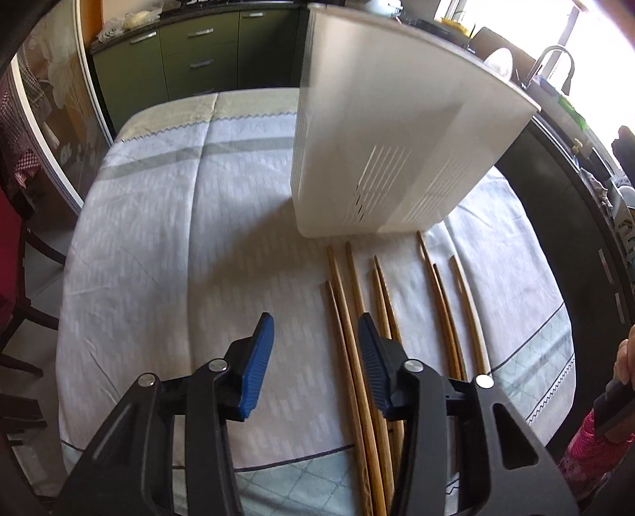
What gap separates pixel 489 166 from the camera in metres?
0.13

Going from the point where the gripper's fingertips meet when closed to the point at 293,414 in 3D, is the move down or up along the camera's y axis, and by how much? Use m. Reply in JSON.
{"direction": "down", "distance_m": 0.065}

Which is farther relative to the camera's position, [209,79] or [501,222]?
[209,79]

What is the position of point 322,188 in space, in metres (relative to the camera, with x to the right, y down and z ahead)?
(0.004, -0.042, 0.138)

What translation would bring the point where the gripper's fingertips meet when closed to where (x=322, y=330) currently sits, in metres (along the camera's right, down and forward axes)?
(0.005, 0.013, 0.032)

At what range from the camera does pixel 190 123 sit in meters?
0.24

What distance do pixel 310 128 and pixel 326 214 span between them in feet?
0.22

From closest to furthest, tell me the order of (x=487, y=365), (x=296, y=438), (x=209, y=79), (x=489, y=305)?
(x=296, y=438) < (x=487, y=365) < (x=489, y=305) < (x=209, y=79)

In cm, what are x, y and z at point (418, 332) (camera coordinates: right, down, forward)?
(8.0, 5.6, 17.2)

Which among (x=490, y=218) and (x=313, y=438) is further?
(x=490, y=218)

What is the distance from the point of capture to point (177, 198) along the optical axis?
19.2cm

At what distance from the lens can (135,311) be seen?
143 millimetres

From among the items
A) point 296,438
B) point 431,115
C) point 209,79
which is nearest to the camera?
point 431,115

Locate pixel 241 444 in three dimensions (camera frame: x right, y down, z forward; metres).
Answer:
(-0.048, 0.118, 0.118)

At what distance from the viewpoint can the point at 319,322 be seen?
165 mm

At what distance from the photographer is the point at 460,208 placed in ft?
0.80

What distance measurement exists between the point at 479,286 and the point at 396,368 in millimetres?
180

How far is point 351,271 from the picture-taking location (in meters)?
0.18

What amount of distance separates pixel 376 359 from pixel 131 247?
20.1 cm

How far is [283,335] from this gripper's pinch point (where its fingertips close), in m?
0.04

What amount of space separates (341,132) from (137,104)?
1.64 m

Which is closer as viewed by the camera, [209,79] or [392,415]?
[392,415]

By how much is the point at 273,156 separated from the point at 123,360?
229 millimetres

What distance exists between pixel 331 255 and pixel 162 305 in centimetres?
13.4

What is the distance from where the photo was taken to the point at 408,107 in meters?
0.09

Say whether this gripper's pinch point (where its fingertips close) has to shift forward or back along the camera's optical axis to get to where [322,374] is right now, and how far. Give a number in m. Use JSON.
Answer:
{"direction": "forward", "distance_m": 0.019}

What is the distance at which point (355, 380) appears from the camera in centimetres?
14.9
